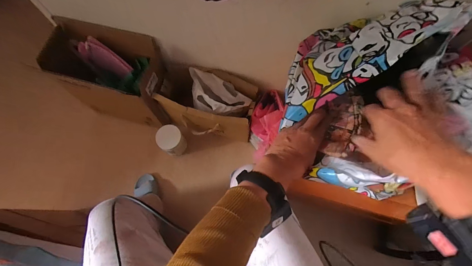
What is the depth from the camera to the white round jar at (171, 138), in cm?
99.4
